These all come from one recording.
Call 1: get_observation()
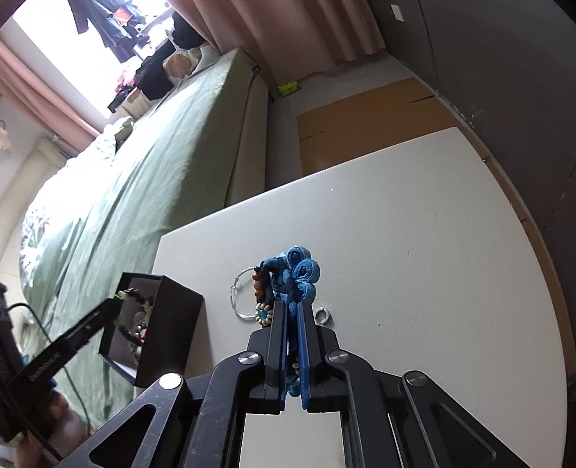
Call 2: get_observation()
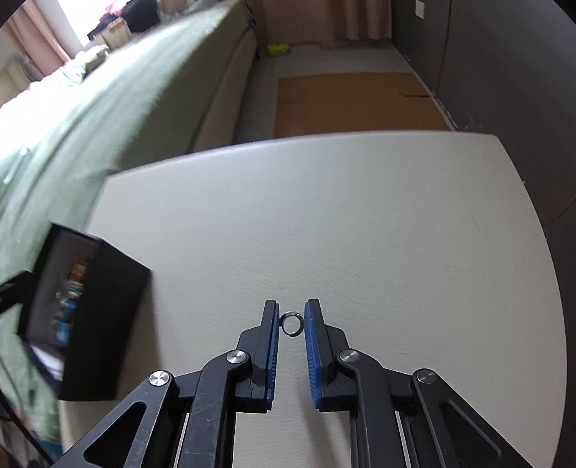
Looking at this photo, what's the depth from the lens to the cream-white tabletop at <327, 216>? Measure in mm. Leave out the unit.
172

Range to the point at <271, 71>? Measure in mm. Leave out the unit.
1142

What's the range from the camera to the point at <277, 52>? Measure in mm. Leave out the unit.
1216

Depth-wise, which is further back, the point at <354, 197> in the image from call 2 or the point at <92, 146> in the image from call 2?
point at <92, 146> in the image from call 2

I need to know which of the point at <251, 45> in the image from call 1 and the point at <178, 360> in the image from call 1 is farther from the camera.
point at <251, 45> in the image from call 1

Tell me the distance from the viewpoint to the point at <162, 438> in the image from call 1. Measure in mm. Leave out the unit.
39

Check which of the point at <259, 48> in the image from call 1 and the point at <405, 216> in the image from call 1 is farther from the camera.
point at <259, 48> in the image from call 1

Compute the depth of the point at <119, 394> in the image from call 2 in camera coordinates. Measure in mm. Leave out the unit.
136

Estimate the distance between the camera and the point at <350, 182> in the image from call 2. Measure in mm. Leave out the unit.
181

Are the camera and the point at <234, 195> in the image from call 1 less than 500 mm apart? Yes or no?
No.

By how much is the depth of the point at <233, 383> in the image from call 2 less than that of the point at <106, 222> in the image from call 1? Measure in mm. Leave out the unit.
536

